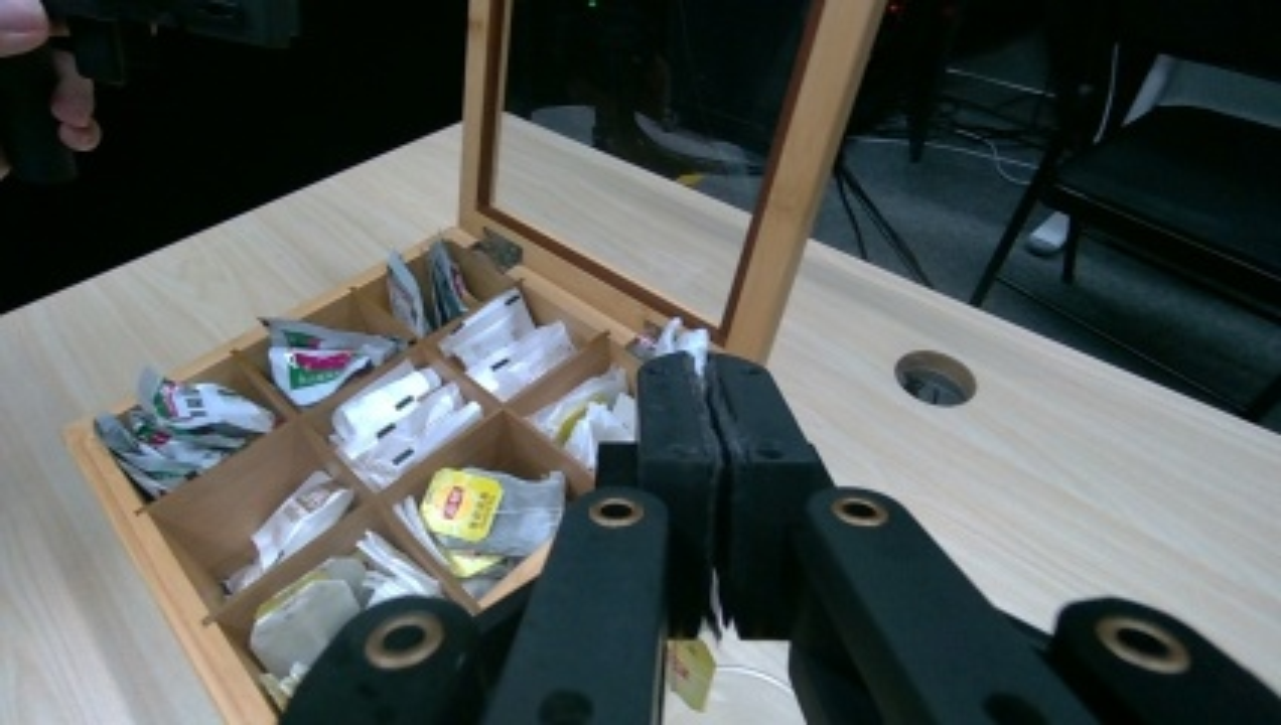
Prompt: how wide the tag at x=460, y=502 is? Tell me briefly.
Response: Best guess: 0.031 metres.

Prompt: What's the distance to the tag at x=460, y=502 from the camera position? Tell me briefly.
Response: 0.286 metres from the camera.

